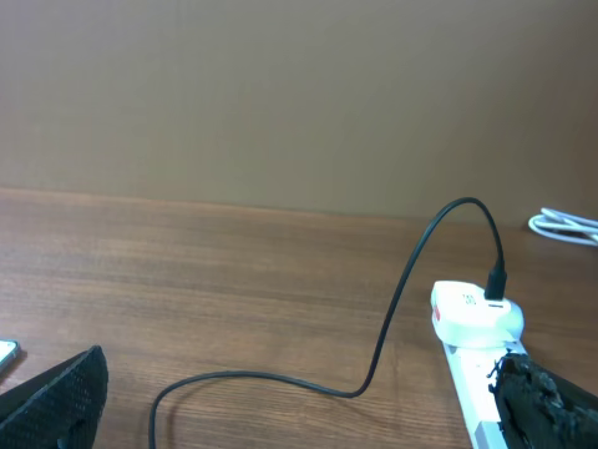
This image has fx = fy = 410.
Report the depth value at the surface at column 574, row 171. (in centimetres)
Around 58.2 centimetres.
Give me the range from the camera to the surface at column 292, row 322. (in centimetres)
Around 39.6 centimetres.
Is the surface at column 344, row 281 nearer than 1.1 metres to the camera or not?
Yes.
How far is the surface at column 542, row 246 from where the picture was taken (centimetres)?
Around 57.0 centimetres.
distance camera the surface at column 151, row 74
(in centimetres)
Around 57.2 centimetres.
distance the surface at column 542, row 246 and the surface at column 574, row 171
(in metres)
Around 0.123 metres.
